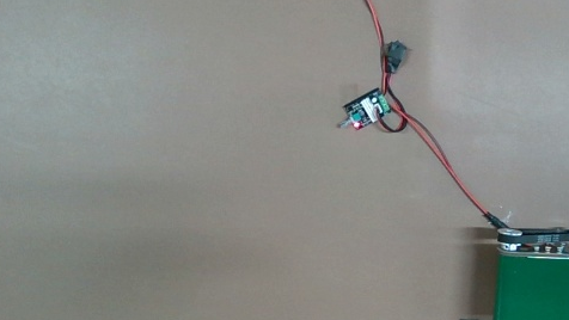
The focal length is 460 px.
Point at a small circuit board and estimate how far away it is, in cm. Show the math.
Pixel: (367, 109)
Opposite edges: (342, 122), (386, 100)
Size in pixels = √((386 − 342)² + (122 − 100)²) = 49 px
Real size ≈ 6.1 cm
Distance from the camera = focal length × real size / size in pixels = 460 × 6.1 / 49 = 57.3 cm
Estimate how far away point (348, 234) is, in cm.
59.3
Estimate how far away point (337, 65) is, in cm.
57.7
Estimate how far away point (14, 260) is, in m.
0.57
